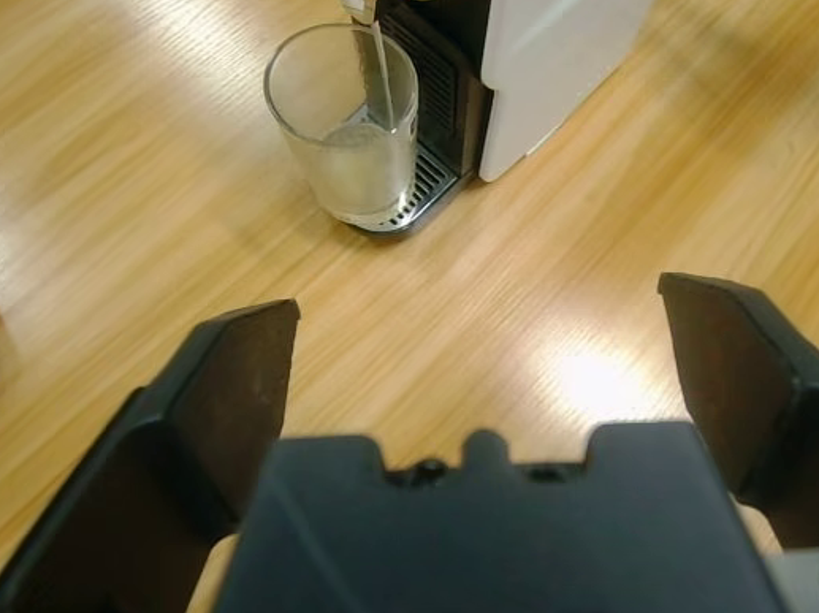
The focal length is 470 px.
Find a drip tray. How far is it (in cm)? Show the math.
Position in the image: (438, 182)
Edges: (387, 235), (442, 163)
Span in the image = √((442 − 387)² + (235 − 163)²) = 91 px
True span ≈ 6.3 cm
Distance from the camera = focal length × true span ÷ span in the image = 470 × 6.3 ÷ 91 = 32.5 cm
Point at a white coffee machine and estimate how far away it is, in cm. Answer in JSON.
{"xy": [512, 19], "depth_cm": 20.4}
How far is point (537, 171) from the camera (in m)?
0.357
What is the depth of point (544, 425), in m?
0.309
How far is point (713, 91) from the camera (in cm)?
39.7
